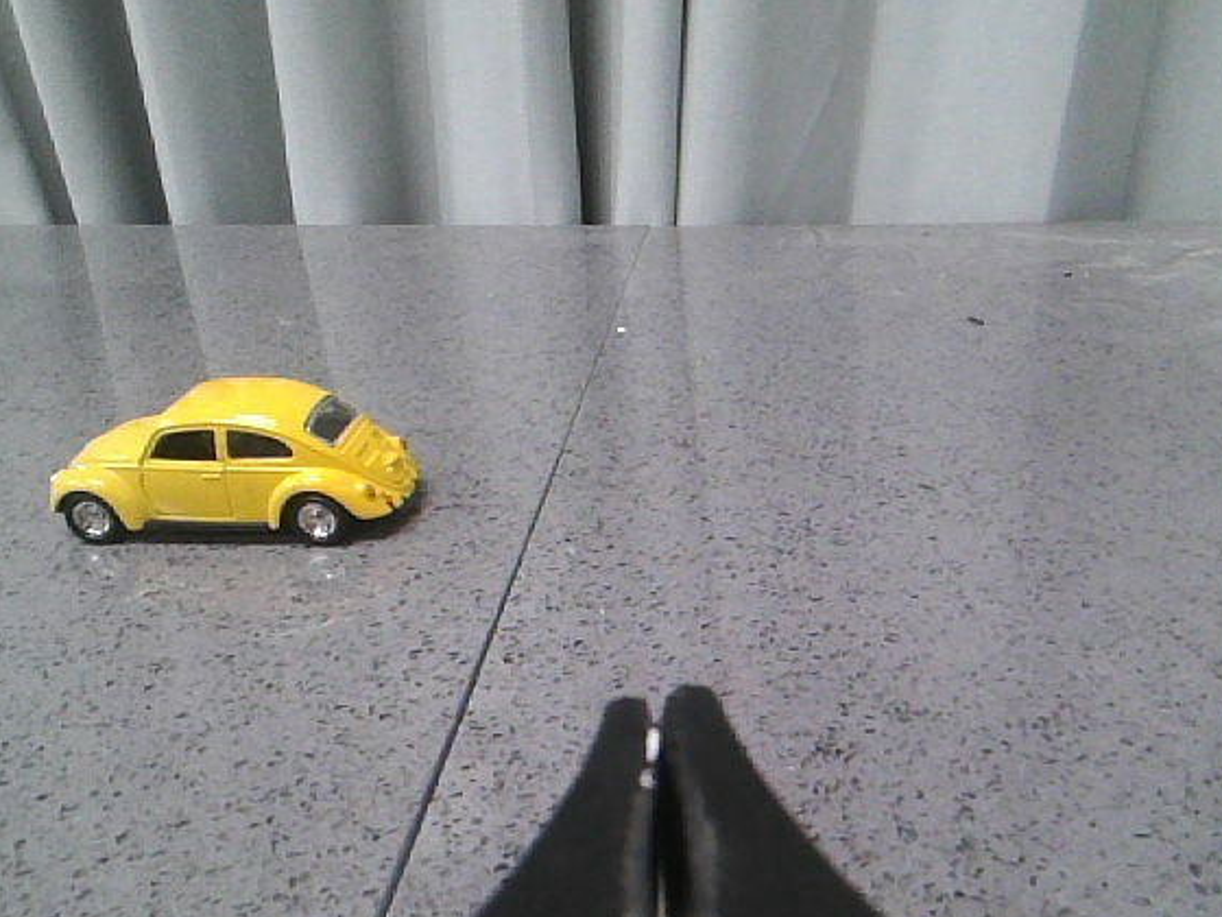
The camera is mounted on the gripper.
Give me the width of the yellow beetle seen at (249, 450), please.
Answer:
About 4.6 centimetres
